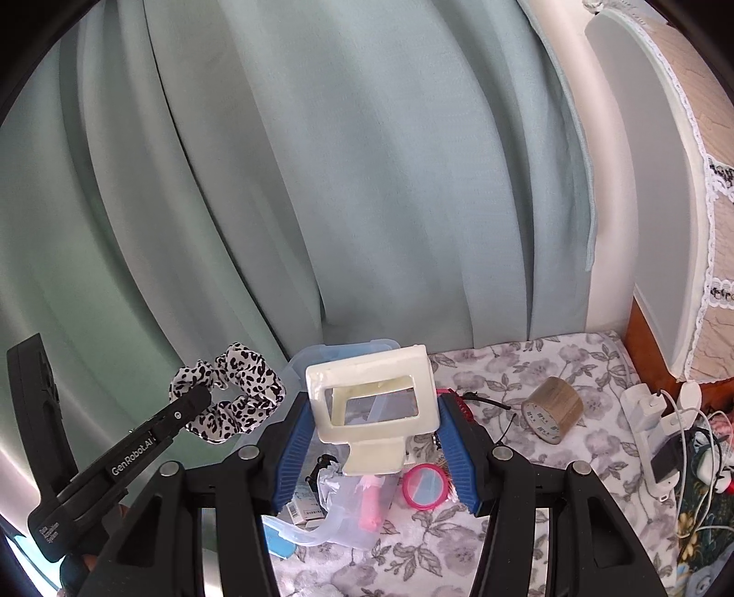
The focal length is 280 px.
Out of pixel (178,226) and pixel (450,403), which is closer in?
Should be pixel (450,403).
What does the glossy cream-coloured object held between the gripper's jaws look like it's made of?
It looks like it's made of smooth, shiny plastic.
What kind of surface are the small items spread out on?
They are on a pale cloth printed with grey flowers and leaves.
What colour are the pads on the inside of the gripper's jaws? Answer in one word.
Blue
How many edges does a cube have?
12 edges
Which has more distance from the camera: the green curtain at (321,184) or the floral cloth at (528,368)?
The floral cloth lies farther out.
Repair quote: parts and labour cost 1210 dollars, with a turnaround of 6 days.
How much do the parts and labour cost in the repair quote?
The parts and labour cost 1210 dollars.
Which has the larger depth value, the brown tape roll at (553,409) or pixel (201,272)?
Pixel (201,272) lies farther out.
